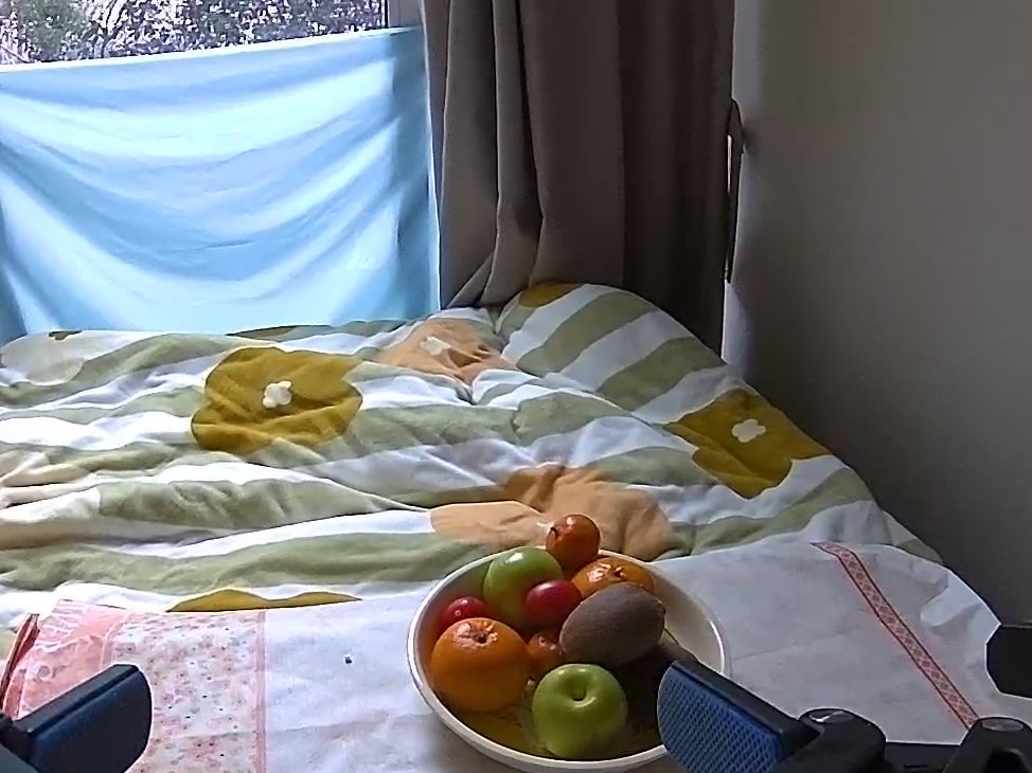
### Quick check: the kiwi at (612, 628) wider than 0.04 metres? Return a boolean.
True

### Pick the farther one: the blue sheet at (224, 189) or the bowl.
The blue sheet

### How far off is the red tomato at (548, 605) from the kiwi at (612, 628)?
0.05 metres

